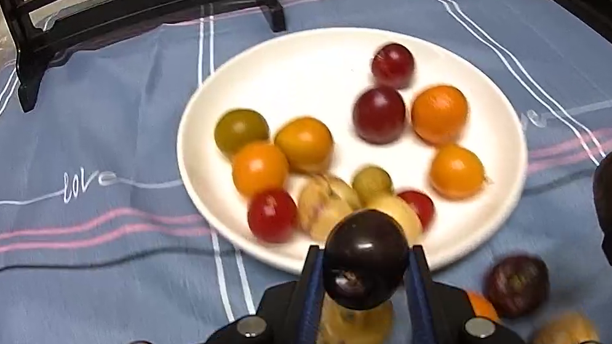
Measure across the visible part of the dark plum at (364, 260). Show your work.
Actual size: about 3.1 cm
Opposite edges: (348, 307), (381, 212)
Apparent size = sqrt((381 - 348)^2 + (307 - 212)^2) = 101 px
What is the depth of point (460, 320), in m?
0.08
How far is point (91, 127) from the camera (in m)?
0.29
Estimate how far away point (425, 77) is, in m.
0.34
